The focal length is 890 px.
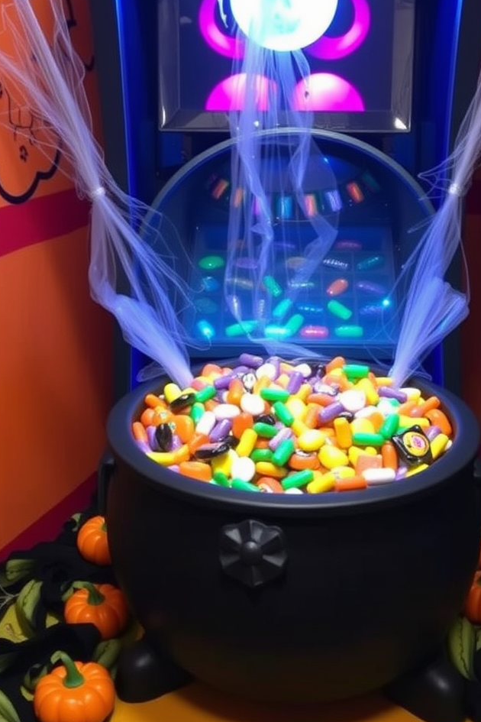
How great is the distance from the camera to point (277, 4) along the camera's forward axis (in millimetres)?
1314

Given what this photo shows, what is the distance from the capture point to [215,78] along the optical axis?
1.40 m

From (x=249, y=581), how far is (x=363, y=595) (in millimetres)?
138

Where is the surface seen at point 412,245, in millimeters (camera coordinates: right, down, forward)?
(274, -183, 1402)

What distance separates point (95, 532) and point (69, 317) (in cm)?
44

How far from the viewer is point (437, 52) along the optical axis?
1.39m

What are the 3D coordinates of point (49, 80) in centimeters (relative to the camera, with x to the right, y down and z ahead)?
(-29, -42, 133)

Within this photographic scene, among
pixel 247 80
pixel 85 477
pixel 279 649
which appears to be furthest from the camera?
pixel 85 477

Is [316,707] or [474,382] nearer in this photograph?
[316,707]

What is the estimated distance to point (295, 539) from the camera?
1.06 metres

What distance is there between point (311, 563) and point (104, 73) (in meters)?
0.77

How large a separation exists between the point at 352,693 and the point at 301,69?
88cm

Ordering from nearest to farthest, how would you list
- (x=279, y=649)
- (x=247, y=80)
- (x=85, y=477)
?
(x=279, y=649)
(x=247, y=80)
(x=85, y=477)

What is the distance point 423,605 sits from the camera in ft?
3.65

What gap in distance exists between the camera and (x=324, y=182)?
139 centimetres

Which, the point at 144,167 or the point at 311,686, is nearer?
the point at 311,686

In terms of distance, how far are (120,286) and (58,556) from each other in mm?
479

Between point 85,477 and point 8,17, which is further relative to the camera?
point 85,477

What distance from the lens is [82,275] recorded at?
1.79 meters

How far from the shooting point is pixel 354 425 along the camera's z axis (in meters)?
1.27

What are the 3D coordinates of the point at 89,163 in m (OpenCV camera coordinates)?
(-0.23, -0.30, 1.35)

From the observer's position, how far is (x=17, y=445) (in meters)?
1.60

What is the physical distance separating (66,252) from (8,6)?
1.52 ft
